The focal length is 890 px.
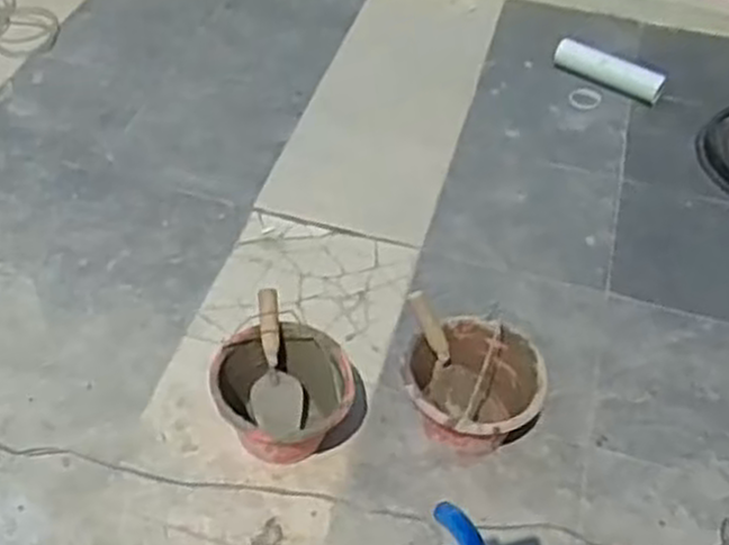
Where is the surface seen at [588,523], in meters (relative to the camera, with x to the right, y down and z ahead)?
(0.389, 0.439, 1.611)

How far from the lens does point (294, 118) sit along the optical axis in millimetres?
2243

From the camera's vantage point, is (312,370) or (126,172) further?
(126,172)

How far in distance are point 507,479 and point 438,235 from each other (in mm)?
578

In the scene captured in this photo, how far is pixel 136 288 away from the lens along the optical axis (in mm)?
1856

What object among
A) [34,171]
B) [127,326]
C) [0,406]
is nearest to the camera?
[0,406]

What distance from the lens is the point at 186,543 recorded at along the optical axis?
1467 mm

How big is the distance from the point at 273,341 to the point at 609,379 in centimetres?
68.2

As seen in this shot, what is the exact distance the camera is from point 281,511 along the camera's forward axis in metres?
1.524

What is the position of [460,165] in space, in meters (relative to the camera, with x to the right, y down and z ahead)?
(0.237, -0.267, 2.266)

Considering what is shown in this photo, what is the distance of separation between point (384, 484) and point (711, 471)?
59.2 centimetres

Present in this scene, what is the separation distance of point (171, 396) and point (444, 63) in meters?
1.273

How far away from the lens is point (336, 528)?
1.511 meters

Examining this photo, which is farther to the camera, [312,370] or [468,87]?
[468,87]

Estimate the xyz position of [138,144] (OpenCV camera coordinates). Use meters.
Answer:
(-0.544, -0.310, 2.113)

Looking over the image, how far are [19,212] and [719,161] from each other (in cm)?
165.8

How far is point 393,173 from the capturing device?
2150 mm

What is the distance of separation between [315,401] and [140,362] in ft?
1.177

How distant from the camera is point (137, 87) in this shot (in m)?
2.282

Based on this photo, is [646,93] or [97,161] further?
[646,93]

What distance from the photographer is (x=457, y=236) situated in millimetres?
1950

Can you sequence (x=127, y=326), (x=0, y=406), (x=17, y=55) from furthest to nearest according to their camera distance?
(x=17, y=55), (x=127, y=326), (x=0, y=406)

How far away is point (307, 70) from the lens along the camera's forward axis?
2.369 metres
